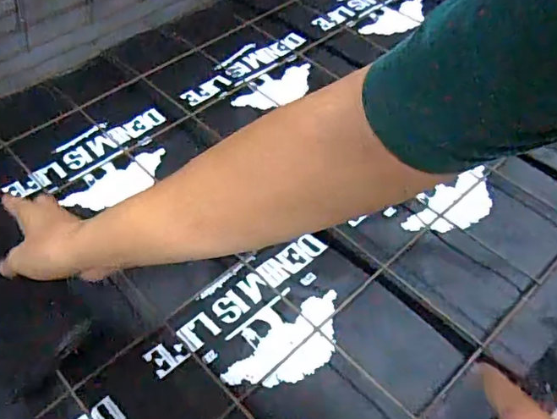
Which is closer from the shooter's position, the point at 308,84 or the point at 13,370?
the point at 13,370

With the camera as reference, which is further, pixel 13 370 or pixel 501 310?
pixel 501 310

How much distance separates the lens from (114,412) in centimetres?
43.9

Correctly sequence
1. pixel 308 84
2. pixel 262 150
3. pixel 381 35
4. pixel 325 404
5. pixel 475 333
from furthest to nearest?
pixel 381 35
pixel 308 84
pixel 475 333
pixel 325 404
pixel 262 150

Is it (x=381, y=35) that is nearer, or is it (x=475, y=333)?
(x=475, y=333)

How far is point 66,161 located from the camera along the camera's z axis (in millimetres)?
632

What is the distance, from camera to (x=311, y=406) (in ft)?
1.51

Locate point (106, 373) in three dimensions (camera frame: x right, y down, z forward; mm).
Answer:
(-156, 148, 456)

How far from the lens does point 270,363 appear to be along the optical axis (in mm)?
478

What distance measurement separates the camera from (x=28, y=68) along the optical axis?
2.352ft

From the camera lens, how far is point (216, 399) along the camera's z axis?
1.477ft

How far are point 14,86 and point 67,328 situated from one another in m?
0.41

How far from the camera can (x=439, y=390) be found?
0.48m

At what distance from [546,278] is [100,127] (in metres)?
0.54

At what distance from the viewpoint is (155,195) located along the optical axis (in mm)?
374

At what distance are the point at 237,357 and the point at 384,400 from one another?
13.2 cm

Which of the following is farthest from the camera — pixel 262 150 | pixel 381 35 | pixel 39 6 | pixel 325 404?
pixel 381 35

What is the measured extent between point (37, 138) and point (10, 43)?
158 mm

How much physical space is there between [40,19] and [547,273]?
68.2 cm

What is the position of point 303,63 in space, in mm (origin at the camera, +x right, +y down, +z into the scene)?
(32, -212, 782)

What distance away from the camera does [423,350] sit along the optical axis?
0.51 meters

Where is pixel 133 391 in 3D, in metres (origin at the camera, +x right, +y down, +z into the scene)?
(-0.131, 0.161, 0.453)

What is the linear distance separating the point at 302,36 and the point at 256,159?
0.56 metres
